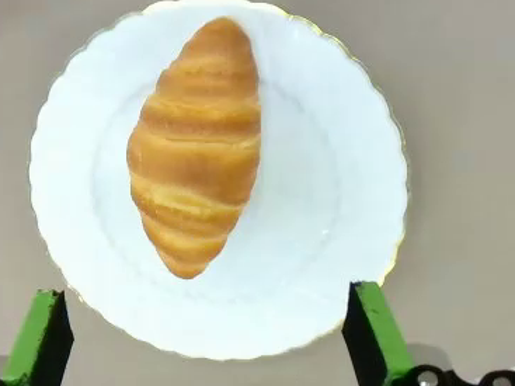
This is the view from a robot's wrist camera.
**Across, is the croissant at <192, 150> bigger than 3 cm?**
yes

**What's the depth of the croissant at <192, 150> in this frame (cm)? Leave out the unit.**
24.0

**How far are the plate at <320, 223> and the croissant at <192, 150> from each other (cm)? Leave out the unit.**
9.3

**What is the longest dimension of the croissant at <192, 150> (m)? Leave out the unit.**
0.122

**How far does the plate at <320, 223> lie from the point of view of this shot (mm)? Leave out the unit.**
281

